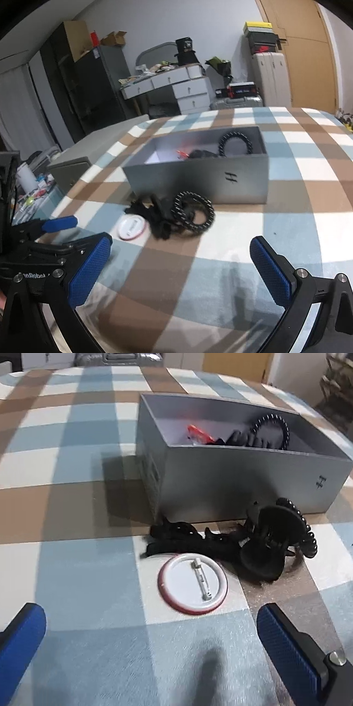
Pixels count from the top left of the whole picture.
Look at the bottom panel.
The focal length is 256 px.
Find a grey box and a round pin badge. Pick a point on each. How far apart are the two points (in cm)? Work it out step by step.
Grey box: at (238, 484), depth: about 16.3 cm
Round pin badge: at (193, 583), depth: about 15.1 cm
Offset across the image: about 7.1 cm
Depth offset = 16.3 - 15.1 = 1.2 cm
Total distance = sqrt(offset across the image^2 + depth offset^2) = sqrt(7.1^2 + 1.2^2) = 7.2 cm
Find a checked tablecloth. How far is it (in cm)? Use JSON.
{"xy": [76, 484], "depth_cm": 20.5}
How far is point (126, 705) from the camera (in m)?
0.104
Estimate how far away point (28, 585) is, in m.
0.141
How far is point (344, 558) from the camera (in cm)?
17.9
